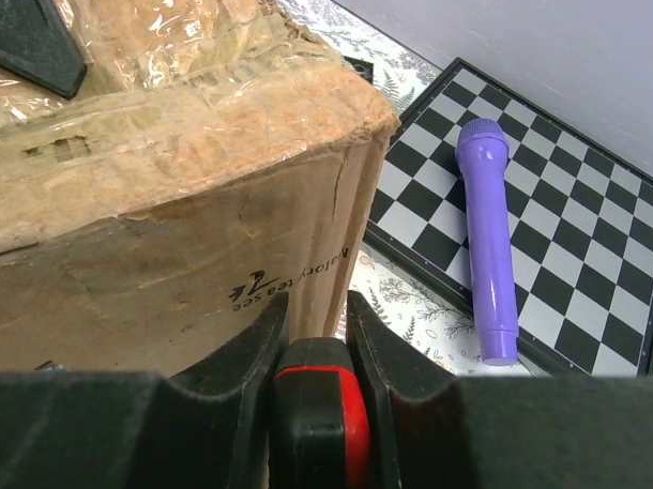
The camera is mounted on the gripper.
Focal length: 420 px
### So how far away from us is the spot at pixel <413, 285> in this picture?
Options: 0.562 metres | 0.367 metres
0.367 metres

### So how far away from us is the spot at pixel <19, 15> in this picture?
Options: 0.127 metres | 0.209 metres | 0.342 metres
0.127 metres

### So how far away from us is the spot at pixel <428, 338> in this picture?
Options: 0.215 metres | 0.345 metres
0.345 metres

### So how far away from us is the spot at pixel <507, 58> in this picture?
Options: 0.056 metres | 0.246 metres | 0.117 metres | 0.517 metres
0.517 metres

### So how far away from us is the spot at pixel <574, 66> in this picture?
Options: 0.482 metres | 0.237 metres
0.482 metres

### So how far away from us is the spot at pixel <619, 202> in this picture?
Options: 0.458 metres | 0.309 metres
0.458 metres

